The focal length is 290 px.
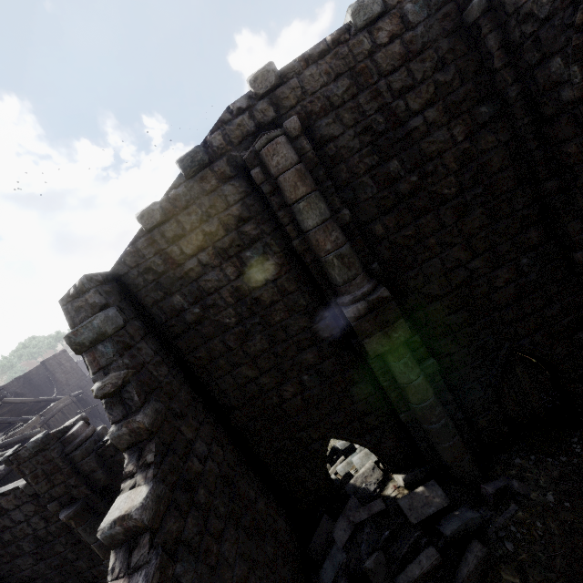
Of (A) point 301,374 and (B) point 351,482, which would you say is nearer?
(A) point 301,374

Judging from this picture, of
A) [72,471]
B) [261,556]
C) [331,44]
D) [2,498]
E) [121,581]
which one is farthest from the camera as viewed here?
[2,498]

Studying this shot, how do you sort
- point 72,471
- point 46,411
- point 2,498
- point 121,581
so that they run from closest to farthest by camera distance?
1. point 121,581
2. point 72,471
3. point 2,498
4. point 46,411

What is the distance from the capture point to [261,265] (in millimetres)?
6711

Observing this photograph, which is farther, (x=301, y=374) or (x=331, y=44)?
(x=301, y=374)

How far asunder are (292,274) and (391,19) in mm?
5345

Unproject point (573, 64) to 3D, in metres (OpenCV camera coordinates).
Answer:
(4.47, -3.61, 4.62)

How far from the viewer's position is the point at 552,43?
473cm

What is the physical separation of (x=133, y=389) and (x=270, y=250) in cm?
390

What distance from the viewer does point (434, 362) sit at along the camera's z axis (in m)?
6.75

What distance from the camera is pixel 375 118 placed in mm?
6023

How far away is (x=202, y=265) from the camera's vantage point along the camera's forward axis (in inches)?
264

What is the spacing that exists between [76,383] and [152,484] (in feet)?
132

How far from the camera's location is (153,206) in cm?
635

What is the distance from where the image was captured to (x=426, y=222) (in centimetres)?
646

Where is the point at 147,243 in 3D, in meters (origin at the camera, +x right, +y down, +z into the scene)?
(-3.28, -1.08, 6.61)

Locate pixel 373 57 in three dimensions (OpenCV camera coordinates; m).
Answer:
(1.62, -4.63, 5.78)

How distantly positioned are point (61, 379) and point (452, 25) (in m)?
44.3

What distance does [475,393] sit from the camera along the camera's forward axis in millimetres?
7352

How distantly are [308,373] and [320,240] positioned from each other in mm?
3376

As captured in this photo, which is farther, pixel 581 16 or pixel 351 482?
pixel 351 482

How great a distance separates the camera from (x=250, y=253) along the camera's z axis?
6.65 m

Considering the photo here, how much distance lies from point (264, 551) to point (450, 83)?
10563 millimetres
